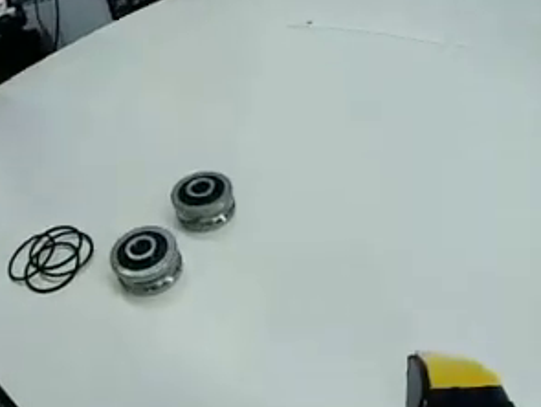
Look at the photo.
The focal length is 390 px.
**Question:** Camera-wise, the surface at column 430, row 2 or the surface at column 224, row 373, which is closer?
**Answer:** The nearer one is the surface at column 224, row 373.

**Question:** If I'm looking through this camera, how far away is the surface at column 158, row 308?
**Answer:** 0.206m or so.

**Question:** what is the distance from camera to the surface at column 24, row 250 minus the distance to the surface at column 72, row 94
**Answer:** -0.211m.

